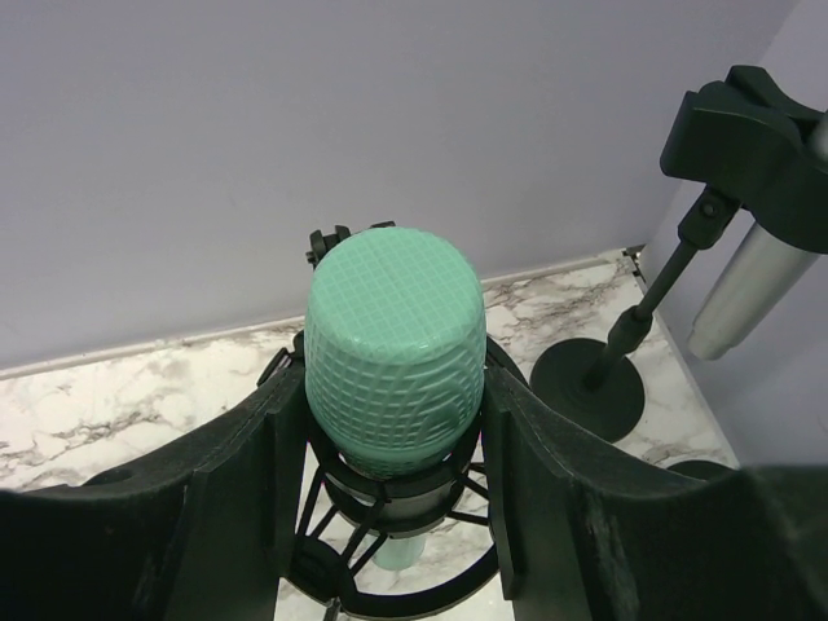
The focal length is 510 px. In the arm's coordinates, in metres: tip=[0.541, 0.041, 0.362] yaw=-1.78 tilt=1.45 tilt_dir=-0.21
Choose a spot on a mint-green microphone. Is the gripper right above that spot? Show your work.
Mint-green microphone: at (395, 342)
Spot straight below the gripper: (396, 380)
Offset right in the picture ~ 0.003 m
Offset up in the picture ~ -0.018 m (measured parallel to the ground, though from here the point appears above the landing spot)
Picture right, in the arm's axes = (cos(yaw), sin(yaw)) = (cos(-1.78), sin(-1.78)) = (-0.208, -0.978)
Picture up, in the arm's axes = (-sin(yaw), cos(yaw)) = (0.978, -0.208)
Move = offset right * picture right + offset up * picture up = 0.003 * (-0.208, -0.978) + (-0.018) * (0.978, -0.208) = (-0.018, 0.001) m
Goal = tip + move = (0.541, 0.041) + (-0.018, 0.001) = (0.523, 0.042) m
Distance to move = sqrt((-0.018)**2 + 0.001**2) = 0.018 m
Lined up (within 0.02 m)? 0.018 < 0.02, so yes
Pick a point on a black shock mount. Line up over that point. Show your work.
Black shock mount: at (390, 519)
Spot straight below the gripper: (396, 380)
Offset right in the picture ~ -0.003 m
Offset up in the picture ~ -0.034 m
Picture right, in the arm's axes = (cos(yaw), sin(yaw)) = (cos(-1.78), sin(-1.78)) = (-0.208, -0.978)
Picture up, in the arm's axes = (-sin(yaw), cos(yaw)) = (0.978, -0.208)
Move = offset right * picture right + offset up * picture up = -0.003 * (-0.208, -0.978) + (-0.034) * (0.978, -0.208) = (-0.033, 0.010) m
Goal = tip + move = (0.541, 0.041) + (-0.033, 0.010) = (0.508, 0.051) m
Distance to move = sqrt((-0.033)**2 + 0.010**2) = 0.034 m
Lined up before the move (within 0.02 m)? 0.034 >= 0.02, so no
